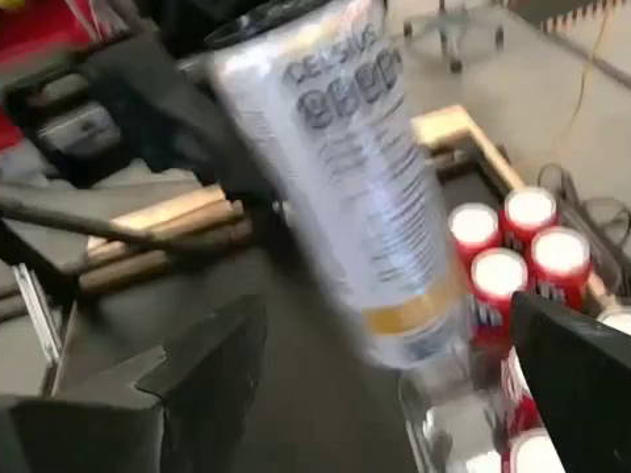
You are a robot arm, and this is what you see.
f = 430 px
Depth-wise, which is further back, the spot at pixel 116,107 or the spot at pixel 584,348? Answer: the spot at pixel 116,107
